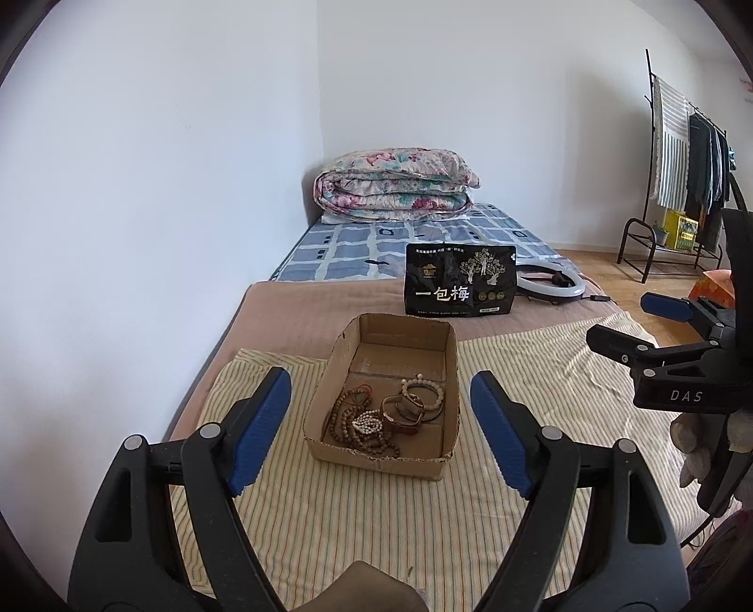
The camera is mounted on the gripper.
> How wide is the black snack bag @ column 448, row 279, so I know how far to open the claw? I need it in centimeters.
Approx. 14.6 centimetres.
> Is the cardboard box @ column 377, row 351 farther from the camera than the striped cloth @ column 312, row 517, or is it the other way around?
The cardboard box.
